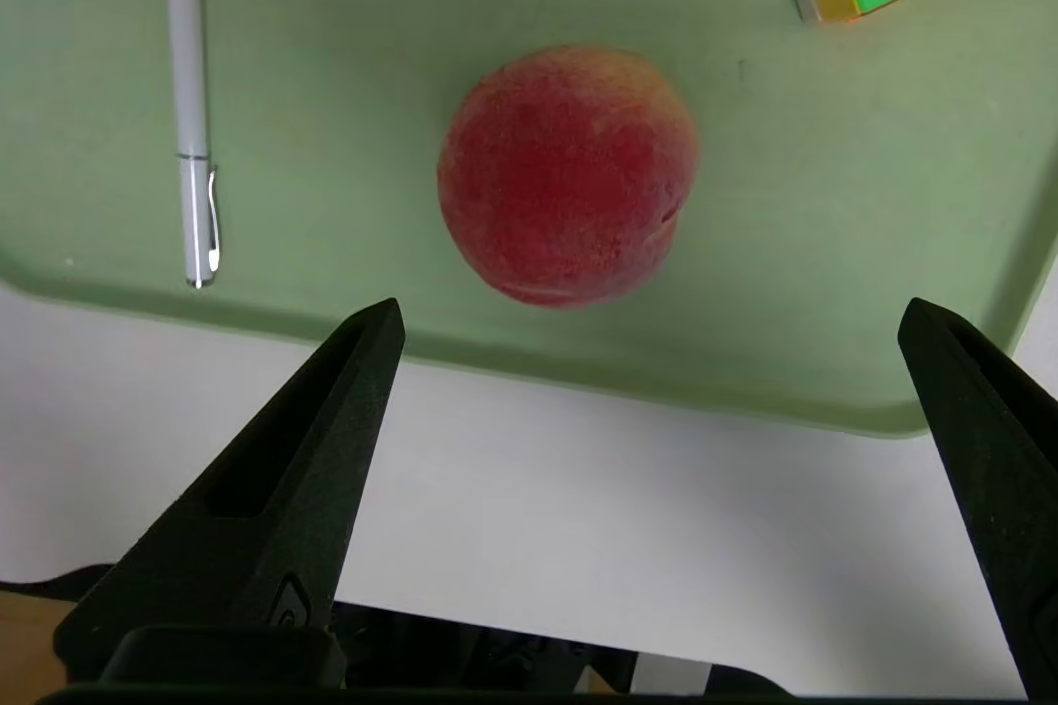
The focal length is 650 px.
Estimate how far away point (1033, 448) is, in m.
0.082
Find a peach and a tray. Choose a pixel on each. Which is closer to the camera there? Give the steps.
Peach: at (568, 175), depth ≈ 15.2 cm
Tray: at (798, 335), depth ≈ 23.5 cm
Comparison: 15.2 < 23.5
Closer to the camera: peach
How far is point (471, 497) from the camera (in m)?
0.276
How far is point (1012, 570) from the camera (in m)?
0.084
